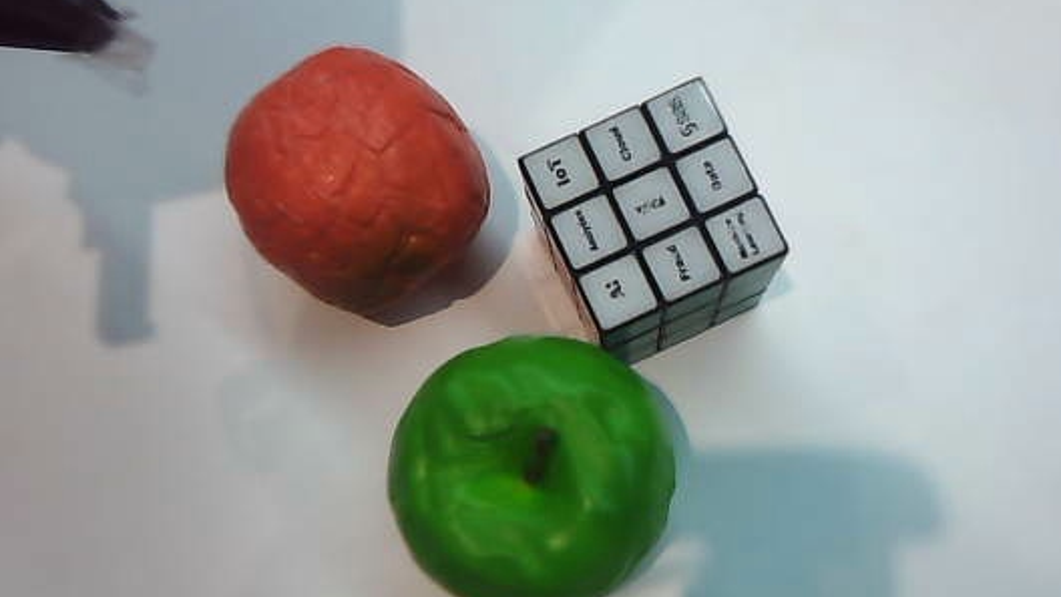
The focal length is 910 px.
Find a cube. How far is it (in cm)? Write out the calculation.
Location: (652, 216)
Edge pixels: (559, 271), (749, 176)
Apparent span = √((749 − 559)² + (271 − 176)²) = 212 px
True span ≈ 5.8 cm
Distance = focal length × true span / apparent span = 910 × 5.8 / 212 = 24.9 cm
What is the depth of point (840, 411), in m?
0.30
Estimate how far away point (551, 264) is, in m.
0.31
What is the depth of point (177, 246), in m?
0.31
